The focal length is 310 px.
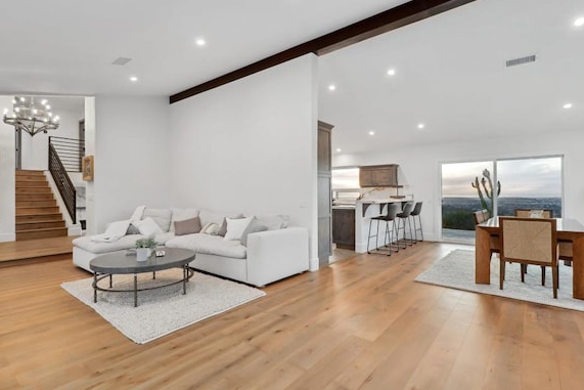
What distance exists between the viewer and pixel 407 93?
5898 millimetres

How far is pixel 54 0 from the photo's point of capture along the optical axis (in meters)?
3.06

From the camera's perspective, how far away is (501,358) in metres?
2.25

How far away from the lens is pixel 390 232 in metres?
7.31

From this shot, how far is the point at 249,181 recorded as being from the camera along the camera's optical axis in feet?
17.6

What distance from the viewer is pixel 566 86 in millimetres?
5104

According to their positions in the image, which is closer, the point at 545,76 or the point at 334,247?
the point at 545,76

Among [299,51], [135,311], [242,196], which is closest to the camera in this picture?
[135,311]

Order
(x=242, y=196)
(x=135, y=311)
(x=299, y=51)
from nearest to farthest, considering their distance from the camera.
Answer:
1. (x=135, y=311)
2. (x=299, y=51)
3. (x=242, y=196)

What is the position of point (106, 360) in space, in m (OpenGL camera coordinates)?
(-1.34, -1.19, -2.17)

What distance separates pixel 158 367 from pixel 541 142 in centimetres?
822

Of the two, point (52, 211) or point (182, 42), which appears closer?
point (182, 42)

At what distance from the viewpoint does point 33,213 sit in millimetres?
7603

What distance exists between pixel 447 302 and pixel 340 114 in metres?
4.71

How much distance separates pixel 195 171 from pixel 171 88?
1.76 meters

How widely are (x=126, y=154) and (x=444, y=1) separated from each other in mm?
6041

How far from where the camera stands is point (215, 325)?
2793 millimetres

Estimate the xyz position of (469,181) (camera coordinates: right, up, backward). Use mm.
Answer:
(4433, 331, -7824)

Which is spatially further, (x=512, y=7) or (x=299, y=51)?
(x=299, y=51)

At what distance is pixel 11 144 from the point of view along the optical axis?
7.05 metres

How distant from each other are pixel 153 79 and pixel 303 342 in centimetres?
523

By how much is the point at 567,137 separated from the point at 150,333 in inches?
327

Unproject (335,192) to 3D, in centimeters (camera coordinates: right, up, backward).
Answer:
(138, 6, -980)
